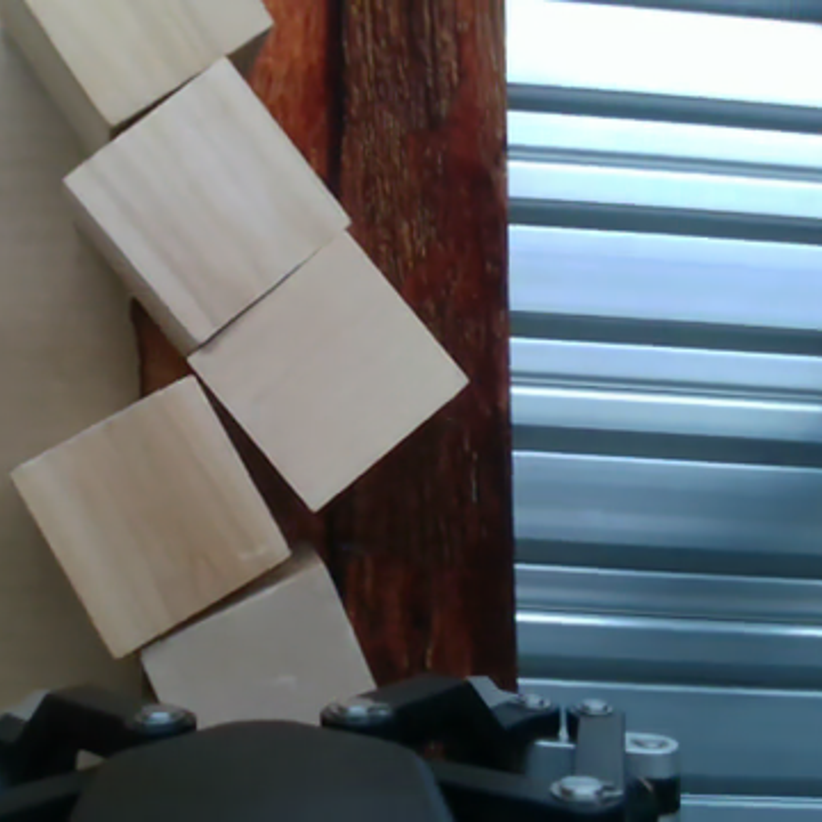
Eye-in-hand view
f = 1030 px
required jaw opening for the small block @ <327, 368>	6cm
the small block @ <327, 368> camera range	30cm
